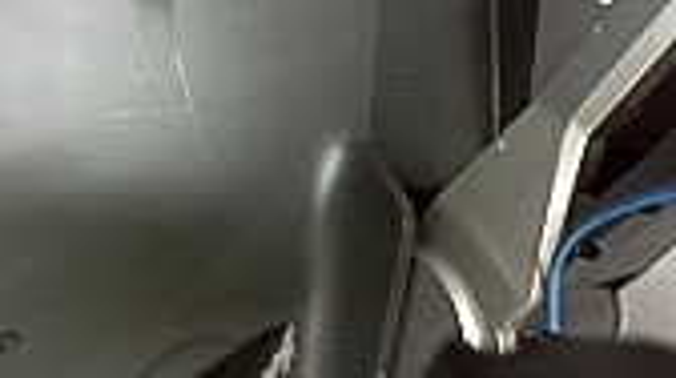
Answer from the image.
Estimate, in the real 3D scene, the distance from the point at (191, 54) to the point at (517, 247).
=> I'd say 17.9 cm.
Where along the depth axis is the point at (191, 54), counting from the camera?
=> That's 16.9 cm.
How far off is the point at (130, 303) from whoever took this picture?
=> The camera is 16.7 cm from the point at (130, 303).
Along the viewing direction, how far away is the point at (219, 275)?
=> 18.9 cm from the camera.
Is distance camera to the point at (191, 166) smaller than 24 cm? Reply YES or NO.
=> YES
Depth estimate for the point at (275, 118), please.
=> The point at (275, 118) sits about 19.6 cm away.
